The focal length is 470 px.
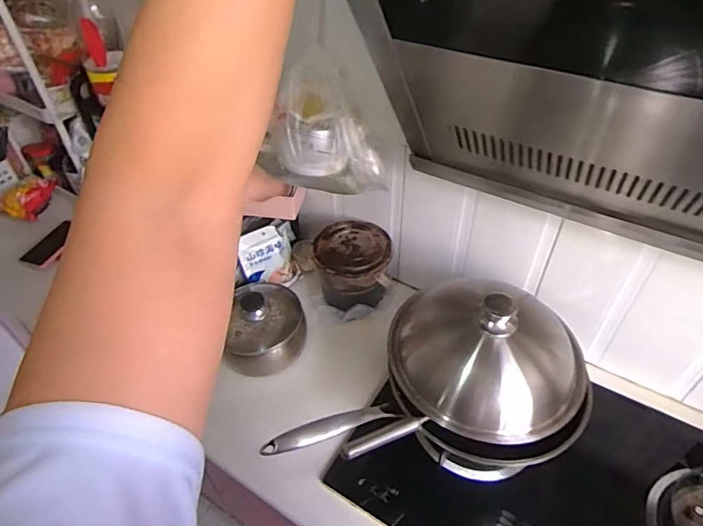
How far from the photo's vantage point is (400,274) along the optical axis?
42.25 inches

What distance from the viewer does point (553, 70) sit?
81.2cm

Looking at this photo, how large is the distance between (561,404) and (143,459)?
65.9cm

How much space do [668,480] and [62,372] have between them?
2.906 feet

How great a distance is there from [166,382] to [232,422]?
0.700 m

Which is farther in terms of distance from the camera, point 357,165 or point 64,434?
point 357,165

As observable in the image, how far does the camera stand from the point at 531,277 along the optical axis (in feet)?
2.877

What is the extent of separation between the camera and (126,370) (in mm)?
201

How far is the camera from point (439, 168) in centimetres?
83.1

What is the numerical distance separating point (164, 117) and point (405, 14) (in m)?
0.857

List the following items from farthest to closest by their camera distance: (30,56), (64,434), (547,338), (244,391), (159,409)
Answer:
1. (30,56)
2. (244,391)
3. (547,338)
4. (159,409)
5. (64,434)

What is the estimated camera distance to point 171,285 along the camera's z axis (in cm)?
21.7

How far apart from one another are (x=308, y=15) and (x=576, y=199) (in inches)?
21.49

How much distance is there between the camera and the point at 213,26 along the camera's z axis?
208 mm

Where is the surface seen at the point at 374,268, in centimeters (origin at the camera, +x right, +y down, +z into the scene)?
(4.4, 1.2, 92.2)

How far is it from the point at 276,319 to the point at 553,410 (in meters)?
0.520

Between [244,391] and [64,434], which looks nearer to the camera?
[64,434]

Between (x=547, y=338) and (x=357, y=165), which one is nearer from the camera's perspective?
(x=547, y=338)

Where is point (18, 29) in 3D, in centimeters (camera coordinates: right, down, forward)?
(-68.1, -47.9, 97.2)

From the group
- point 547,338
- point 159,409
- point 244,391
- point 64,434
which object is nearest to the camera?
point 64,434

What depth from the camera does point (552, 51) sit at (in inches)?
33.07

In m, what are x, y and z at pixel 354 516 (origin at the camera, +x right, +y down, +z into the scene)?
(0.005, 0.407, 0.761)

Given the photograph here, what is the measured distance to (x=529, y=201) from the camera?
2.767ft
